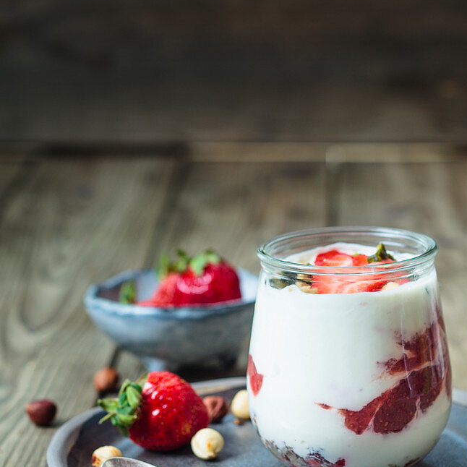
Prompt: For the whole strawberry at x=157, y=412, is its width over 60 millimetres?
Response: no

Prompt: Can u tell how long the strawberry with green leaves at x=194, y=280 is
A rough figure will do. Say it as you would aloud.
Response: fifty-seven millimetres

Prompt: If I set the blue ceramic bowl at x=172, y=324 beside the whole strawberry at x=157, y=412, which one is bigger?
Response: the blue ceramic bowl

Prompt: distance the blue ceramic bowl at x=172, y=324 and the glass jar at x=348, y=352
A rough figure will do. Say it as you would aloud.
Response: one hundred fifty-four millimetres

